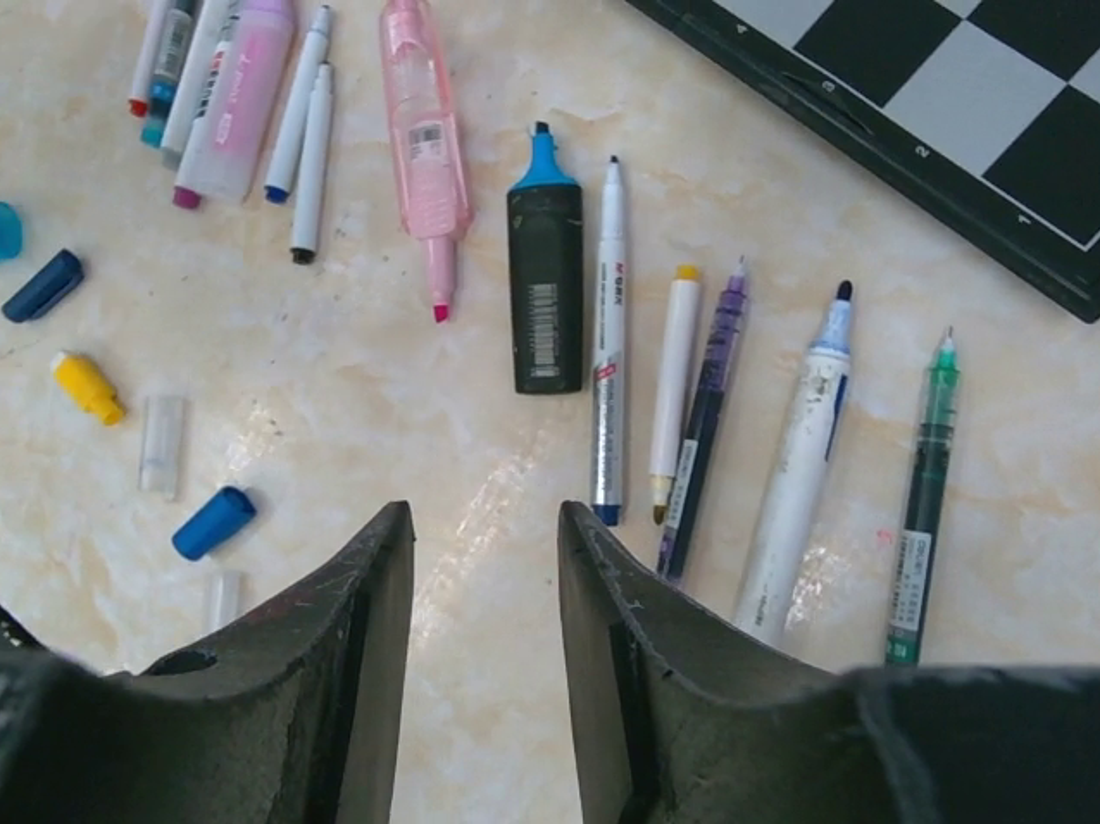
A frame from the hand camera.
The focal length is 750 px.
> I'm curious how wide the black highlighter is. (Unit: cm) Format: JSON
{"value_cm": 2.6}
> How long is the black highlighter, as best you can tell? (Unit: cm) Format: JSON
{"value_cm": 9.9}
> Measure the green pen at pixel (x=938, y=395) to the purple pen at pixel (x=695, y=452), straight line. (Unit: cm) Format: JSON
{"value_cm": 7.7}
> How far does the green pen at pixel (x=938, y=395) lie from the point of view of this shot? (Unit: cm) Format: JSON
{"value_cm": 23.3}
